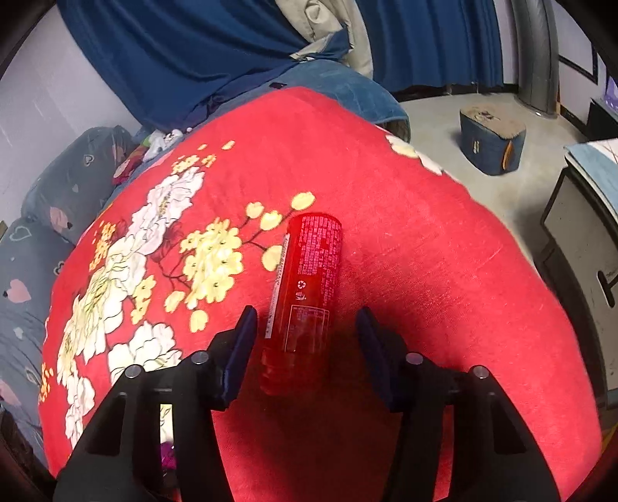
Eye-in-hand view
Operator: how wide the red cylindrical can is, in inches?
Robot: 1.2 in
Operator: Which one is closer to the lens, the blue stool or the blanket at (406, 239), in this image?
Robot: The blanket
